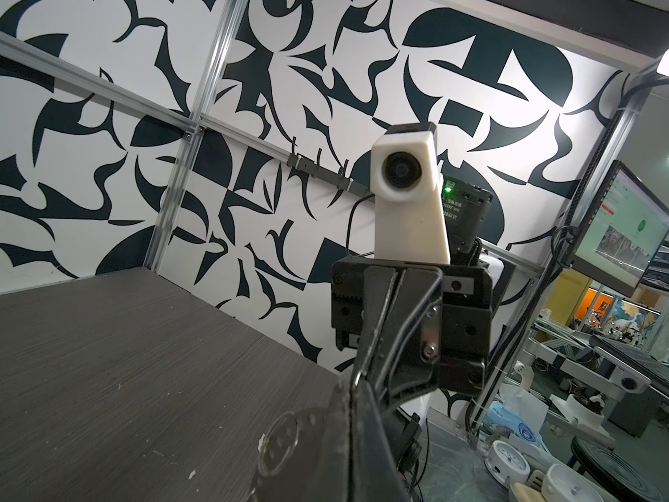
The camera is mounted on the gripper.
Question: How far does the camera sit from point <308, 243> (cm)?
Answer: 81.2 centimetres

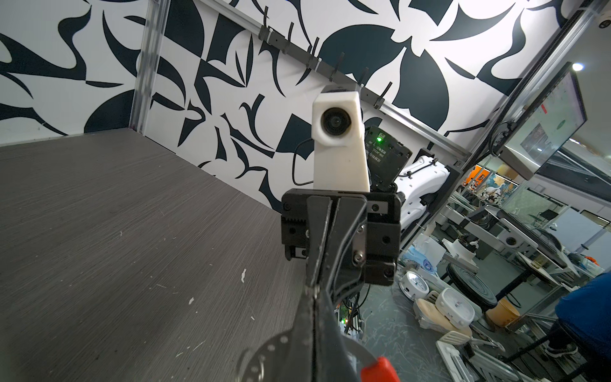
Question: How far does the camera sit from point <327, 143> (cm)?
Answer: 15.1 centimetres

